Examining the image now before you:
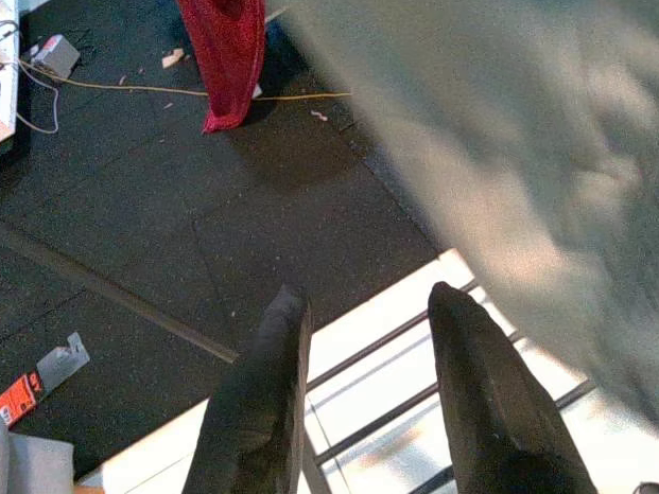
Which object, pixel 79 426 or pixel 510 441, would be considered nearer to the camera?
pixel 510 441

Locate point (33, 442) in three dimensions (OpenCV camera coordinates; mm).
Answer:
(-464, 307, 677)

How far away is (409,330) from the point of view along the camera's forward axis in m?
0.781

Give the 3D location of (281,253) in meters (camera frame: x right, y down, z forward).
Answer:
(-0.103, 0.015, 0.930)

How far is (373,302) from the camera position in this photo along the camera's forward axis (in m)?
0.822

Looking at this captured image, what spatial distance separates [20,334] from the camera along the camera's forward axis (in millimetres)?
1060

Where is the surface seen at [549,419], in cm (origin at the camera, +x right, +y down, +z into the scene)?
(3.3, 2.6, 6.3)

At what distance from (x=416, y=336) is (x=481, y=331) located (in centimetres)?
72.4

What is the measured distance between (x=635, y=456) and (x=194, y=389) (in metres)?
0.739

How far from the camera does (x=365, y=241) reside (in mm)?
884

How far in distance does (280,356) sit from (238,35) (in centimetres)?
102.4

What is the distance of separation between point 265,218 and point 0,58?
131.7 cm

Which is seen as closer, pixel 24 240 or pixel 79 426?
pixel 24 240

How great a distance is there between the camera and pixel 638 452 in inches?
23.42

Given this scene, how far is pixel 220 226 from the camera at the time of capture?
3.368 ft

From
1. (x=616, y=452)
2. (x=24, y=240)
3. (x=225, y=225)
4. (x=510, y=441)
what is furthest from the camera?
(x=225, y=225)

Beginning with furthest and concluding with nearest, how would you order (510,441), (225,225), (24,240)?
(225,225) > (24,240) > (510,441)

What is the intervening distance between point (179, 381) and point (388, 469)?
44.3 centimetres

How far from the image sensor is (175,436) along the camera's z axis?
0.819 meters

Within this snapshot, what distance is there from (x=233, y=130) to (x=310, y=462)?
2.821 ft

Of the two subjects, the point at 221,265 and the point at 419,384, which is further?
the point at 221,265

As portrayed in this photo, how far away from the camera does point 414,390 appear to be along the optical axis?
72.7 centimetres

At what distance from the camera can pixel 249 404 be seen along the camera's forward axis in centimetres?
6.5
